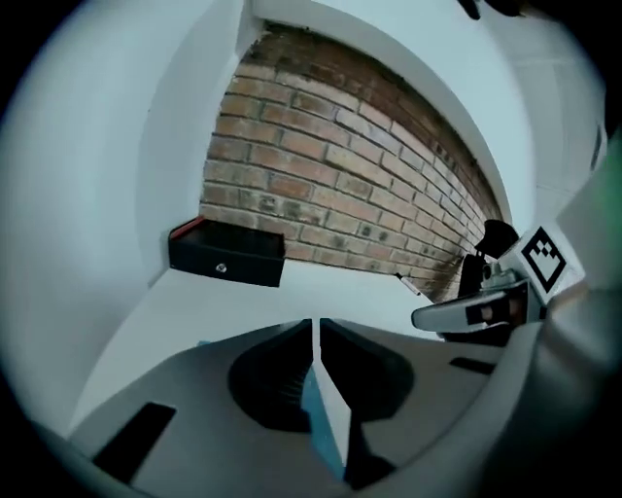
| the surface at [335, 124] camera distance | 13.0 inches |
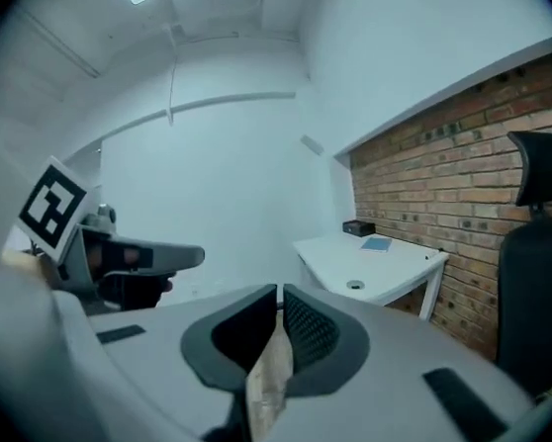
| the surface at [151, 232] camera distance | 47.2 inches |
